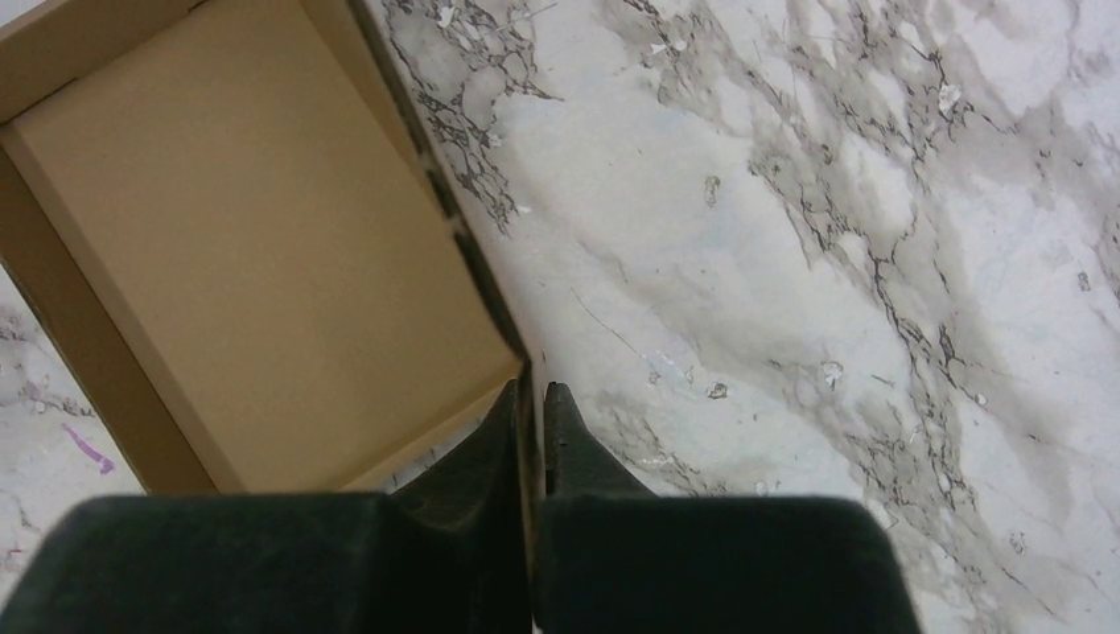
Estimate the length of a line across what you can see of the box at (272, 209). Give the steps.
True span ≈ 15.0 cm
Edge pixels: (47, 331), (408, 137)
Span in the image = √((408 - 47)² + (331 - 137)²) = 410 px
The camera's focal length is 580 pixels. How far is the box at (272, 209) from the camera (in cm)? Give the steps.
Distance from the camera = focal length × true span / span in the image = 580 × 15.0 / 410 = 21.2 cm
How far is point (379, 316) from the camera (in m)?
0.221
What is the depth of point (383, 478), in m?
0.216
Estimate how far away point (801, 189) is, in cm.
22.7
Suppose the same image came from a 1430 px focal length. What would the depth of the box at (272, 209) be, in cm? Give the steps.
Distance from the camera = focal length × true span / span in the image = 1430 × 15.0 / 410 = 52.3 cm
